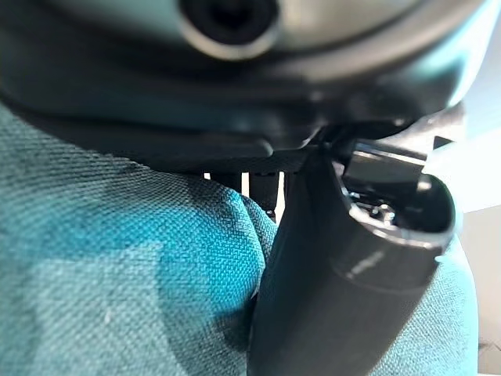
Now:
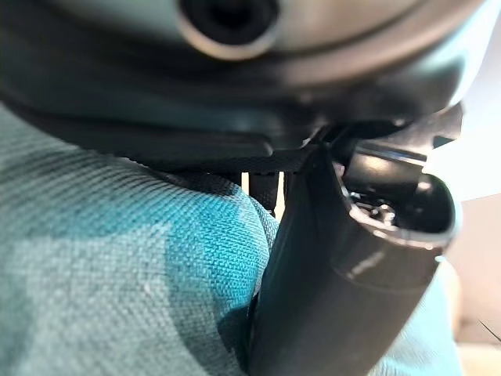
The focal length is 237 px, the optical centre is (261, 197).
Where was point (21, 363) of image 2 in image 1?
out of view
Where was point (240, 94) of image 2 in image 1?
on the gripper
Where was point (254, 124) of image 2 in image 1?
on the gripper
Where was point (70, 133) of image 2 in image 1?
on the gripper
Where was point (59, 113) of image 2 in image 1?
on the gripper
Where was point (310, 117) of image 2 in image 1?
on the gripper
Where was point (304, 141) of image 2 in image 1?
on the gripper
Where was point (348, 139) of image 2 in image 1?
on the gripper
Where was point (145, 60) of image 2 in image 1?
on the gripper
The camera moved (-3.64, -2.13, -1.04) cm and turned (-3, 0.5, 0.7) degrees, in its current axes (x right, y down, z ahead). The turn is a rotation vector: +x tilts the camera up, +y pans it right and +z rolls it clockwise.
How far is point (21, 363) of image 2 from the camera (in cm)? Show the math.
In image 1: out of view, so can't triangulate
Depth by eye ≈ 4.5 cm
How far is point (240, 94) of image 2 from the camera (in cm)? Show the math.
In image 1: it moves with the camera, so can't triangulate
Depth by eye ≈ 5.3 cm
